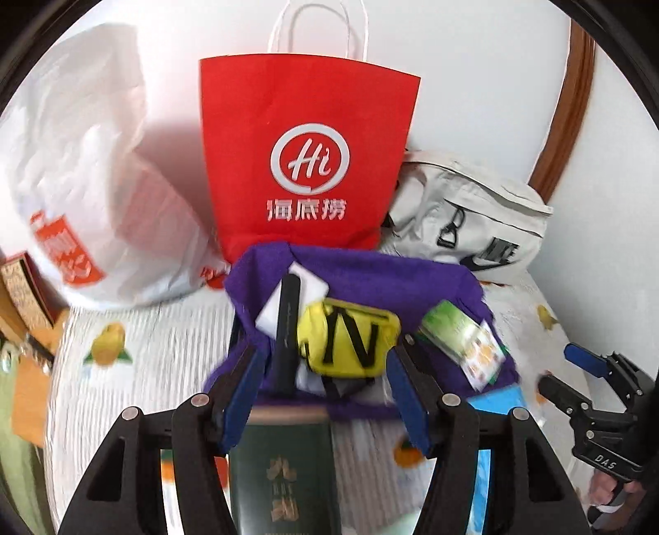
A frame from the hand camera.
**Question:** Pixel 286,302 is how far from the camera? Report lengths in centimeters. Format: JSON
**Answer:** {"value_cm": 25.4}

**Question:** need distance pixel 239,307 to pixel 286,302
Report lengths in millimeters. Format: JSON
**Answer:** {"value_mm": 51}

